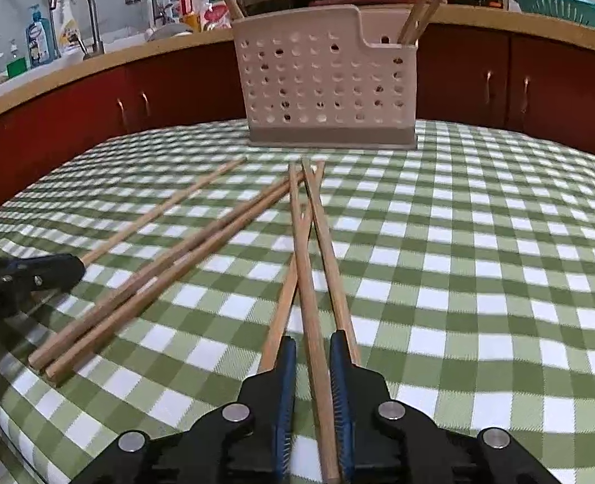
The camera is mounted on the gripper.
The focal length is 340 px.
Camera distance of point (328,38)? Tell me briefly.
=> From where the picture was taken, point (328,38) is about 0.279 metres away.
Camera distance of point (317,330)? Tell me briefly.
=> From where the picture was taken, point (317,330) is about 0.141 metres away.
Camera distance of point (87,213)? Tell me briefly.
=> From where the picture was taken, point (87,213) is about 0.291 metres away.
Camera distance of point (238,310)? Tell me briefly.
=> From where the picture was taken, point (238,310) is about 0.158 metres away.
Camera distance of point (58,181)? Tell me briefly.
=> From where the picture was taken, point (58,181) is about 0.425 metres away.
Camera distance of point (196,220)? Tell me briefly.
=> From where the picture was taken, point (196,220) is about 0.245 metres away.
